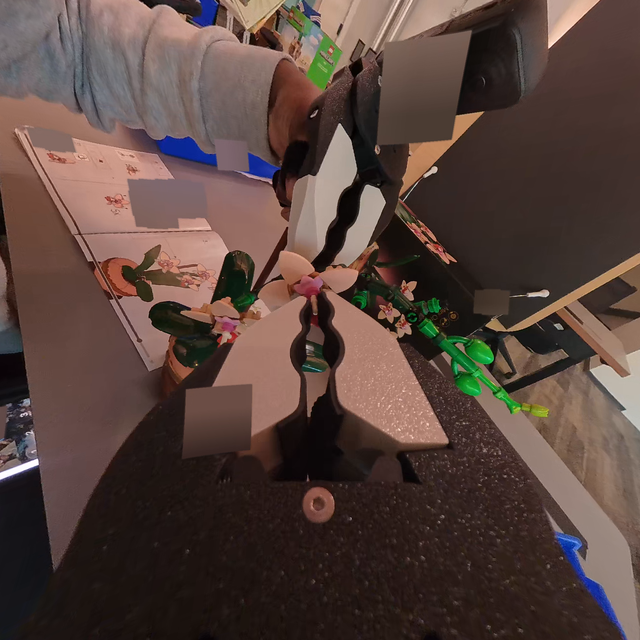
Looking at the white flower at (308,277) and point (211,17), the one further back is point (211,17).
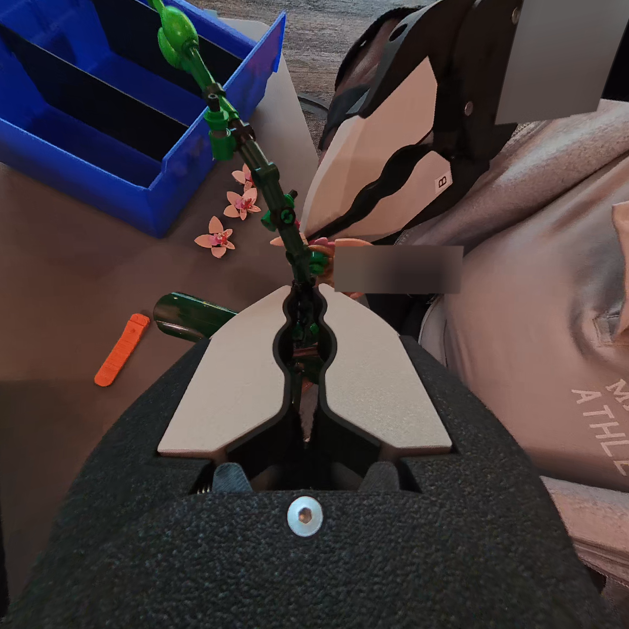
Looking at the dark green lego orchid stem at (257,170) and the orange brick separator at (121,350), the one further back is the orange brick separator.
